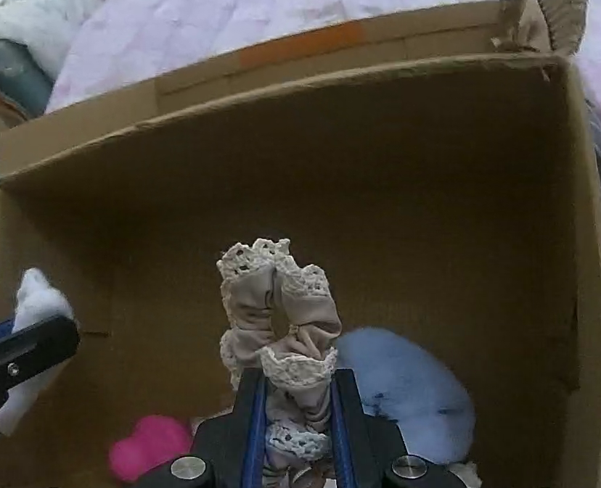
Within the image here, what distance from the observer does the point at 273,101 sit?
0.144 m

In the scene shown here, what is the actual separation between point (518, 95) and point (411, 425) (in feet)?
0.419

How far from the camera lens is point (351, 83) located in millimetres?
132

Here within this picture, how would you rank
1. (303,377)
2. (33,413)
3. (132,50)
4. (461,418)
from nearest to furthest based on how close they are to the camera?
(303,377), (461,418), (33,413), (132,50)

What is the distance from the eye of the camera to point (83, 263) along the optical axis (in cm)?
26.6

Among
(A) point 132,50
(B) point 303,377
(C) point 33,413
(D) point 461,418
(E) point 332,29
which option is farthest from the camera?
(A) point 132,50

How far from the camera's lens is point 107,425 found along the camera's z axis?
26.3cm

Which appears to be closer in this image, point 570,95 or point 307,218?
point 570,95

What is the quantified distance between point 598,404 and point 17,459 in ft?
0.899

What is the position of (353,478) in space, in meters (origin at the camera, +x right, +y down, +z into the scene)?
(0.010, 0.043, 0.074)

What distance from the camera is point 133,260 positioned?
28.4cm

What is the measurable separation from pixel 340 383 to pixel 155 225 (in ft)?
0.685

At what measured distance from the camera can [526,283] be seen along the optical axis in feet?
0.613

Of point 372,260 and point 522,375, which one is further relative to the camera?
point 372,260

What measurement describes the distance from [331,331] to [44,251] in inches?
8.06

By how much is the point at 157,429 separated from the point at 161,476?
0.580 feet

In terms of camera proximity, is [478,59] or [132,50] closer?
[478,59]

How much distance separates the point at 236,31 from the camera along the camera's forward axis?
53.8cm

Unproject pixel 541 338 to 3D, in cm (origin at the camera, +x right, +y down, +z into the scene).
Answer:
(10.9, 4.1, 17.8)

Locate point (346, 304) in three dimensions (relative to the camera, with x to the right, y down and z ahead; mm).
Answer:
(23, 30, 220)

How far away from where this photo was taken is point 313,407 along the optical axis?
0.106 m

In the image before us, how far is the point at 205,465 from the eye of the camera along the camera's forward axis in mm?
74

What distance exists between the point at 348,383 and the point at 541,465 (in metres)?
0.121
